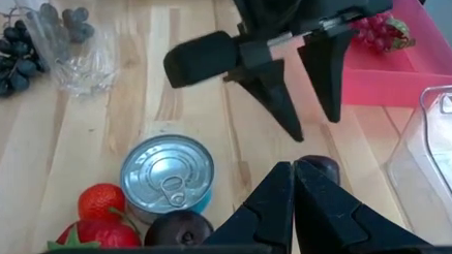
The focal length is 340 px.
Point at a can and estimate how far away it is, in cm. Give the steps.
Pixel: (167, 176)
Edges: (122, 187), (214, 166)
Size in the image = sqrt((214 - 122)**2 + (187 - 166)**2) = 94 px
True size ~ 8.3 cm
Depth = focal length * true size / size in the image = 340 * 8.3 / 94 = 30.0 cm
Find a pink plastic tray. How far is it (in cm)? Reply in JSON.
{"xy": [387, 78], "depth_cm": 41.7}
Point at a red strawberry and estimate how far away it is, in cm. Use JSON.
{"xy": [97, 233], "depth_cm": 23.9}
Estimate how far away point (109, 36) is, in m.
0.390
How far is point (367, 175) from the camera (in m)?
0.384
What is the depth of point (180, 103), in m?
0.413
